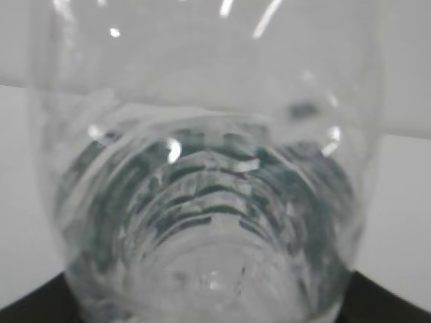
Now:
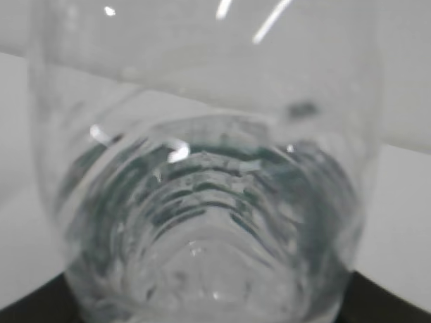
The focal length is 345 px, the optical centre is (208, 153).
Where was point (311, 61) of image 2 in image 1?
[261, 56]
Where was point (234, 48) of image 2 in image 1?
[184, 52]
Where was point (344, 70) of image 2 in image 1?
[294, 61]
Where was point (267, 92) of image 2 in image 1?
[223, 91]
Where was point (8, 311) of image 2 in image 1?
on the gripper
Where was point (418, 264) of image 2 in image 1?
[384, 242]
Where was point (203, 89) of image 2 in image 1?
[160, 95]
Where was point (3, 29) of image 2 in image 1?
out of view
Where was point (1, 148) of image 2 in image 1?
out of view
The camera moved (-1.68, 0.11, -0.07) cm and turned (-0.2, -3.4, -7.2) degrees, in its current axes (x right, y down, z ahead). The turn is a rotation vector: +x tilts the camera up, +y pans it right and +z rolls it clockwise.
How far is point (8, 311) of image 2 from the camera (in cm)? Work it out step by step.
Match in image 1: it moves with the camera, so can't triangulate
Estimated depth: about 6.5 cm
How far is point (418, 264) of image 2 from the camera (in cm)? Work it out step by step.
Match in image 1: (384, 242)
Lens distortion: small
Corrected for the turn = (384, 242) rotated by (0.2, 3.4, 7.2) degrees = (397, 267)
Parallax in x = 397 - 418 = -21 px
Pixels from centre = 397 - 208 = 189 px
Depth = (focal length * move right - pixels from centre * move ahead) / parallax = (345 * (-1.68) - 189 * (-0.07)) / (-21) = (-579.6 - (-13.23)) / (-21) = -566.37 / (-21) = 27.0 cm
